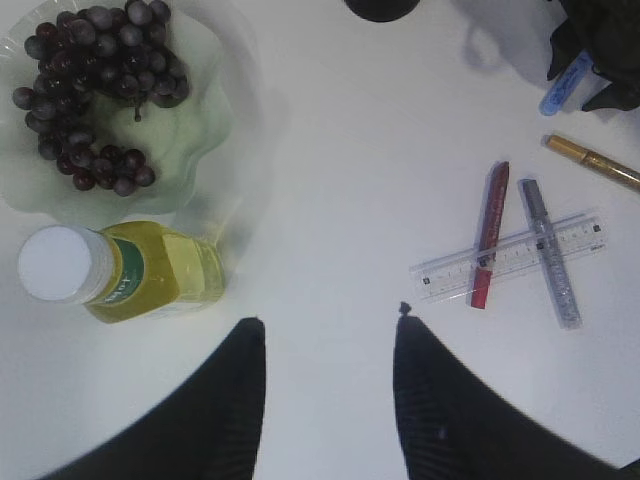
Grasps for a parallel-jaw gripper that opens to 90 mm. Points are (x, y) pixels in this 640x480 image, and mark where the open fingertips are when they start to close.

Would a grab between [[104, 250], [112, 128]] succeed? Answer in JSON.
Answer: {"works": false, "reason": "finger_hits_object"}

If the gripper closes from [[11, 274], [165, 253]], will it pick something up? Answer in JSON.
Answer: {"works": true}

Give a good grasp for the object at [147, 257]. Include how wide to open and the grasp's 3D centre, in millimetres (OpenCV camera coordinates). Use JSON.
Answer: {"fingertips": [[83, 322], [103, 213]], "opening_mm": 61, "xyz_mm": [-126, 24, 274]}

